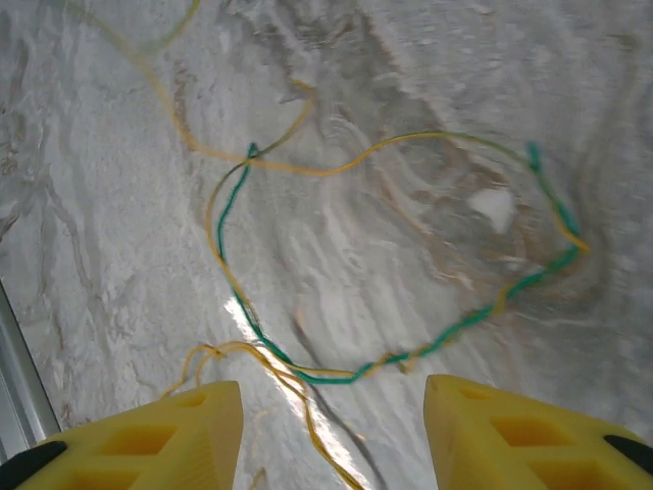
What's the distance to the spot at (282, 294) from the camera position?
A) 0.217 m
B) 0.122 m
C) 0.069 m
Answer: A)
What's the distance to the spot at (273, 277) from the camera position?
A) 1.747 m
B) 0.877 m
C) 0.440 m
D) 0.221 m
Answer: D)
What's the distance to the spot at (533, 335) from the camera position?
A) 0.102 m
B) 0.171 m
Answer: B)
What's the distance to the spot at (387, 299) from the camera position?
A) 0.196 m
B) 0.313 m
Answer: A)
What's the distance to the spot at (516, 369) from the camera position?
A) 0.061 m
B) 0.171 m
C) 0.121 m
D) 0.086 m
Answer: B)
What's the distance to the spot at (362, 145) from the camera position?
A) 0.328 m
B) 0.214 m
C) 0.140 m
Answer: B)
